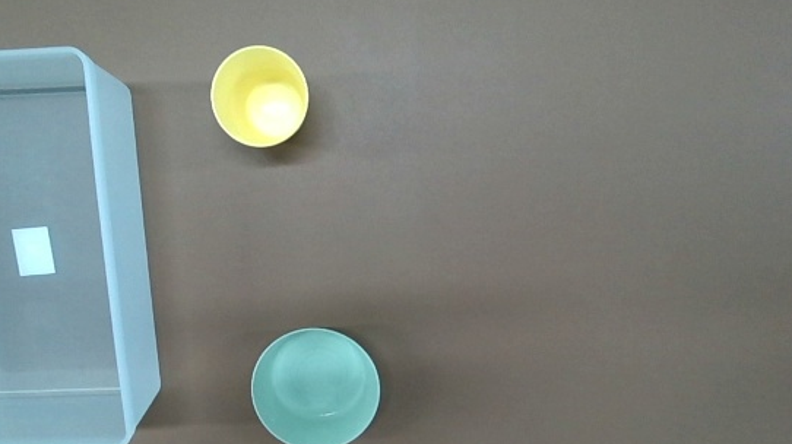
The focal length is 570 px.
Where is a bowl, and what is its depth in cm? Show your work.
Pixel: (314, 389)
Opposite edges: (252, 389), (380, 389)
Size in pixels = 380 - 252 = 128 px
Real size: about 12.4 cm
Depth = focal length * real size / size in pixels = 570 * 12.4 / 128 = 55.2 cm
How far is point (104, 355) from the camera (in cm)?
57.0
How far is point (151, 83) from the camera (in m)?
0.52
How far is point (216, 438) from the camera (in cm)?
58.6
